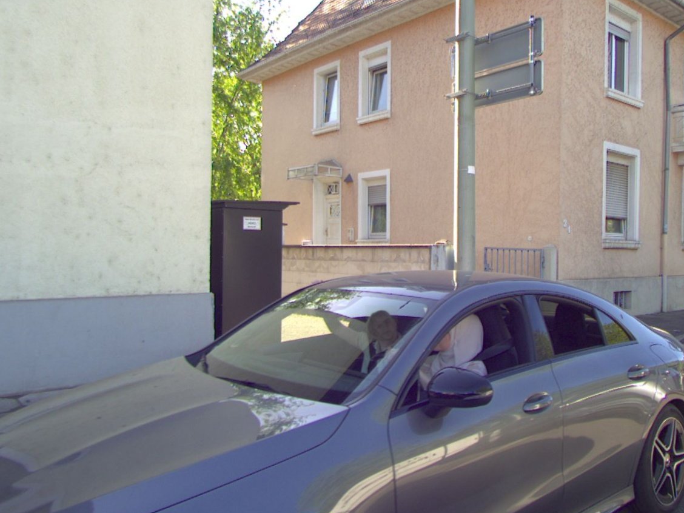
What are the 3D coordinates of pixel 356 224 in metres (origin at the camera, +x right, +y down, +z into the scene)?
(0.43, -0.86, 17.02)

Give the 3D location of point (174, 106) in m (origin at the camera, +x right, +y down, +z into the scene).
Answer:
(-1.92, -1.66, 6.97)

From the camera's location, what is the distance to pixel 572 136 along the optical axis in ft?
39.9

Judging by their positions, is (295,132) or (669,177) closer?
(669,177)

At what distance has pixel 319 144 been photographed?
60.6 ft

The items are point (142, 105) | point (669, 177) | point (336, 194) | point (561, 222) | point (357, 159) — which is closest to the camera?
point (142, 105)

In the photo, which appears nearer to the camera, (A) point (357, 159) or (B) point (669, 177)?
(B) point (669, 177)

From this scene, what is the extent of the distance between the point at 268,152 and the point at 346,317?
57.1 feet

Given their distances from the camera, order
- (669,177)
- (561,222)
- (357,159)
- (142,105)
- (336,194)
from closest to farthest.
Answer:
1. (142,105)
2. (561,222)
3. (669,177)
4. (357,159)
5. (336,194)

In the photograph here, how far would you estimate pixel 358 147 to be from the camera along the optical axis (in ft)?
55.5

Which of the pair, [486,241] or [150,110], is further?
[486,241]

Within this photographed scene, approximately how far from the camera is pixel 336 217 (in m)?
18.4

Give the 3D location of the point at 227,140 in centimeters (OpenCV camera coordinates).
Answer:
(-526, -512, 2790)

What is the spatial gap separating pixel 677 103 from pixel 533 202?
19.3 feet

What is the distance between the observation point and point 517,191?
504 inches

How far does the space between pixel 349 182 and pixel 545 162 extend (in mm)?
6401

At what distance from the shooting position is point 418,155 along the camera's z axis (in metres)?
15.1

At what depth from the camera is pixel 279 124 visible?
2017 centimetres

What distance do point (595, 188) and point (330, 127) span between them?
315 inches

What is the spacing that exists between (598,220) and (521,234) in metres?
1.75

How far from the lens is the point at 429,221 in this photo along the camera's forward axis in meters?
14.8

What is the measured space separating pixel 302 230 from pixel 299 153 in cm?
238

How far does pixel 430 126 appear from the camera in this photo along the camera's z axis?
48.4 ft
